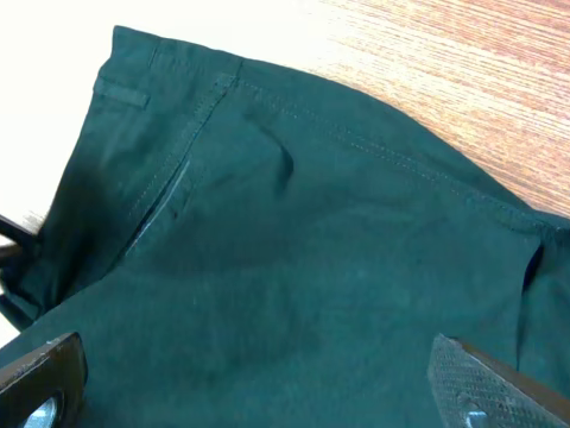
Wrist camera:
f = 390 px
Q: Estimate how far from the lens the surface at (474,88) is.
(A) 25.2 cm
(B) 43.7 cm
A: (A) 25.2 cm
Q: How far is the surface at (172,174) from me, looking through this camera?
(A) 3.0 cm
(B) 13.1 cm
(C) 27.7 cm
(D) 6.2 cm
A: (C) 27.7 cm
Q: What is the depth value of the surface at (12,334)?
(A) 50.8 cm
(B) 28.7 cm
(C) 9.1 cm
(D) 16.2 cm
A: (B) 28.7 cm
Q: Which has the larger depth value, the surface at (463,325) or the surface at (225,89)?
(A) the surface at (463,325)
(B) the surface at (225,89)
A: (B) the surface at (225,89)
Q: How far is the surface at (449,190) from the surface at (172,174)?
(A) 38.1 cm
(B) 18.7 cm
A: (B) 18.7 cm
